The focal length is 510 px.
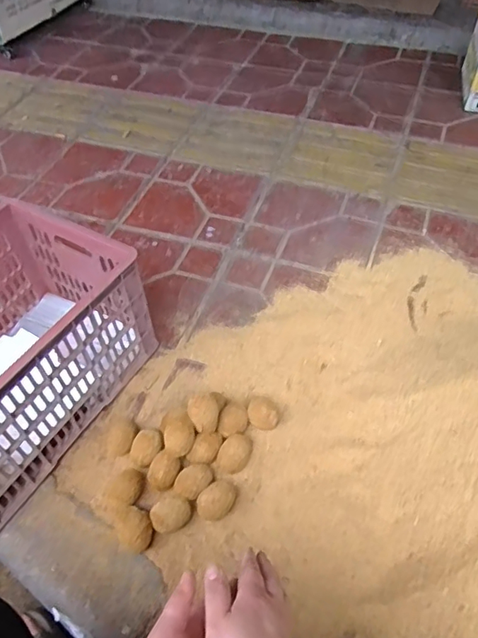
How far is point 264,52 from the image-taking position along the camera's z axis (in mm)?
1744

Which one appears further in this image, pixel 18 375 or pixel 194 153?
pixel 194 153

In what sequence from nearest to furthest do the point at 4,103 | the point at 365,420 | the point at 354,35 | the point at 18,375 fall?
the point at 18,375 → the point at 365,420 → the point at 4,103 → the point at 354,35

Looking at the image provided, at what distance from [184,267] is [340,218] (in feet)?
1.298

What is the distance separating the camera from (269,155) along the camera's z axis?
1.360 meters

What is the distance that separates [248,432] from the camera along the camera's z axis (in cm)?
84.9

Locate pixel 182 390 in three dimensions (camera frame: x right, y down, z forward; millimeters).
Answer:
(-103, 131, 928)

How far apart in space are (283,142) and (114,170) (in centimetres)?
46.6

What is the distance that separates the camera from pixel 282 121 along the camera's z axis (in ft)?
4.846

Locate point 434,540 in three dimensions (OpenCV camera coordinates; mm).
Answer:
(274, 310, 711)

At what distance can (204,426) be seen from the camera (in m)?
0.812

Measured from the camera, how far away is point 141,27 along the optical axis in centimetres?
190.1

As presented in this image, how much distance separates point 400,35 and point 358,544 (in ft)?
5.648

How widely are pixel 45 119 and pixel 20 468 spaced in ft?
3.666

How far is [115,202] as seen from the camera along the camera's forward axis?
1.261 m

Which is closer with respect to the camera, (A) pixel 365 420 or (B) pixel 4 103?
(A) pixel 365 420

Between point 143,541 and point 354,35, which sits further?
point 354,35

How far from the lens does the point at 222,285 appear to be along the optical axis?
42.58 inches

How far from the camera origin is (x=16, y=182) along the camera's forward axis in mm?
1309

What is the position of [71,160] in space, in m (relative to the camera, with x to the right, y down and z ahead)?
(-0.454, -0.431, 1.375)

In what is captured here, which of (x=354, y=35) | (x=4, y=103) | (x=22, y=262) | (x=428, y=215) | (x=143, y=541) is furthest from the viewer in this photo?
(x=354, y=35)

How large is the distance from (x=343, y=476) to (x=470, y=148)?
1.035 metres

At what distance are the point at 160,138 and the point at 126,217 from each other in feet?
1.107
